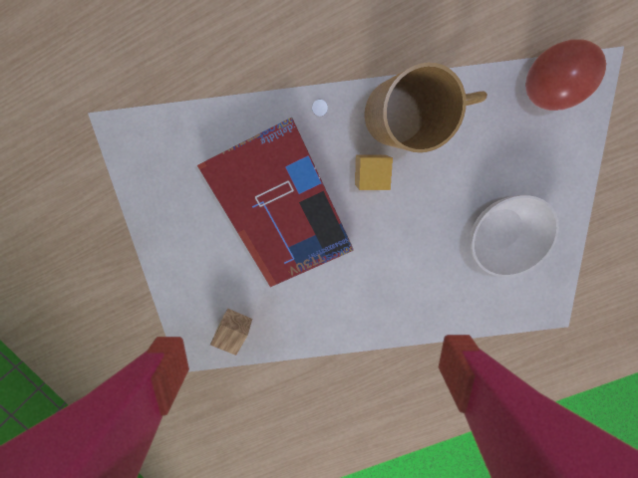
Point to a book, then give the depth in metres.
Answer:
[277, 203], 0.376 metres

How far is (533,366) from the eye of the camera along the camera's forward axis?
510 millimetres

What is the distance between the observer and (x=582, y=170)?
1.308 ft

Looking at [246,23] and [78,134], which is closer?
[246,23]

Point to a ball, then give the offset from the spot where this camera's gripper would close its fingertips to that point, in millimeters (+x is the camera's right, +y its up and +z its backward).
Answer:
[565,75], offset (242, 201, -189)

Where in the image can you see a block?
(373, 171)

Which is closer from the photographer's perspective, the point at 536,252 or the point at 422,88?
the point at 422,88

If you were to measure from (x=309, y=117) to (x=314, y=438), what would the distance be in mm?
529

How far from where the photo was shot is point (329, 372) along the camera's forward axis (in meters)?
0.499

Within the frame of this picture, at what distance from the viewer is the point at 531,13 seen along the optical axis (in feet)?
1.106

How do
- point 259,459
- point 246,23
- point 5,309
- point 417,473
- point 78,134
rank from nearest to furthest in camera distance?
point 246,23 → point 78,134 → point 5,309 → point 259,459 → point 417,473

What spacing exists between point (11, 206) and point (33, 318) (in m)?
0.165

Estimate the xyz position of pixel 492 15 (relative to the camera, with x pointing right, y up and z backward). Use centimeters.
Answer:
(18.8, 24.2, -33.6)

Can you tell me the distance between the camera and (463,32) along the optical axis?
1.118 ft

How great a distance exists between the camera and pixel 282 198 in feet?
1.227

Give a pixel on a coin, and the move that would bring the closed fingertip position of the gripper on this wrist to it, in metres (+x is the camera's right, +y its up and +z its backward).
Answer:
(319,108), offset (0.002, 0.193, -0.246)

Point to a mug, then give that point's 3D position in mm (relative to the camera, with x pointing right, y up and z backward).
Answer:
[419,108], at (116, 152, -362)

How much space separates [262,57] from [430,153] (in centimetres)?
22.5

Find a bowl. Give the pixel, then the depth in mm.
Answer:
(513,235), 422 mm

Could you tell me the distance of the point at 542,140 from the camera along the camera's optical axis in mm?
384

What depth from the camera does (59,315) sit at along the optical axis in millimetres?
445

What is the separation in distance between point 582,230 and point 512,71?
240 mm

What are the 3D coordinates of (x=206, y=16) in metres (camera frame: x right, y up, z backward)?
(-0.118, 0.234, -0.327)
